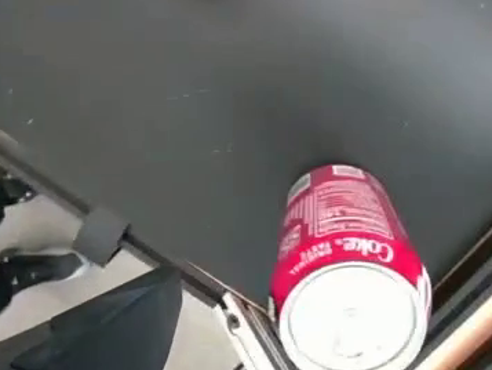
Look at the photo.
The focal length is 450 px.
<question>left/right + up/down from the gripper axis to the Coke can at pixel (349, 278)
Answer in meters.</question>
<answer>0.008 to the right, 0.027 down</answer>
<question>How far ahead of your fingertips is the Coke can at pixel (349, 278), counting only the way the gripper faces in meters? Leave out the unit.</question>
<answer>0.049</answer>
